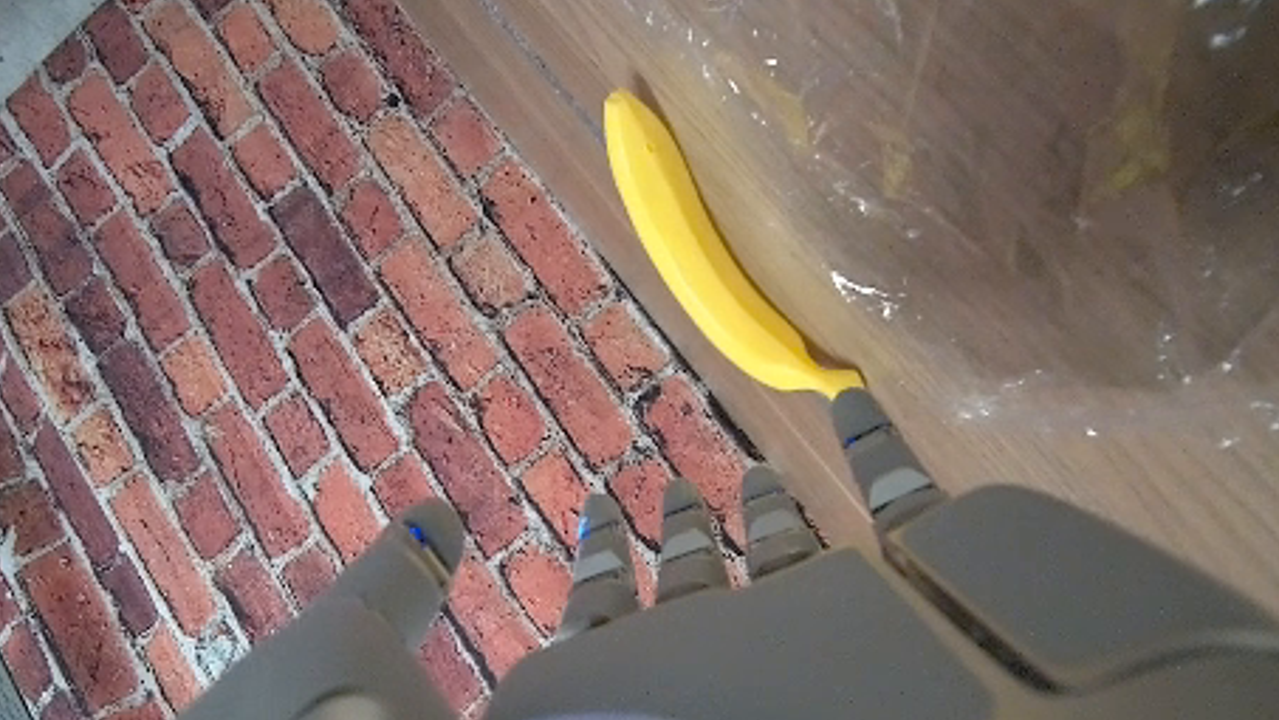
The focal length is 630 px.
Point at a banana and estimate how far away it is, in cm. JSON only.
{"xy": [724, 300], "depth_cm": 32.9}
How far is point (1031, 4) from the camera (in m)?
0.117
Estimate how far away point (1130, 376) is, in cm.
15.4
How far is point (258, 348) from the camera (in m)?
0.730
